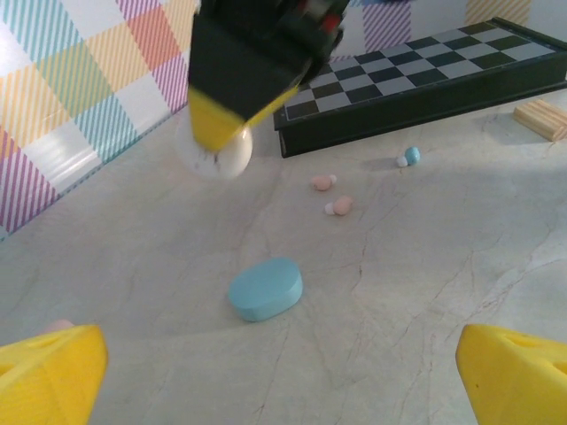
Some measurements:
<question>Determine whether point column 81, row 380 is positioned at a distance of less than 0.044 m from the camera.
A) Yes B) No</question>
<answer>B</answer>
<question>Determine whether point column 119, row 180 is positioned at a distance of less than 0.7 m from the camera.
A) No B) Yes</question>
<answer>B</answer>
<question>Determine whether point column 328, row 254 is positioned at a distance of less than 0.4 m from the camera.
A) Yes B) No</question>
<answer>A</answer>
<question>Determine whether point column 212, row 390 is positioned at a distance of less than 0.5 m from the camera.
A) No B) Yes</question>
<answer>B</answer>
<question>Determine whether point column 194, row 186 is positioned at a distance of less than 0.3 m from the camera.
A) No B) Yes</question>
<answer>A</answer>
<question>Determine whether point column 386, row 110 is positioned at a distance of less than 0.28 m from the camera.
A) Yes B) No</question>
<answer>B</answer>
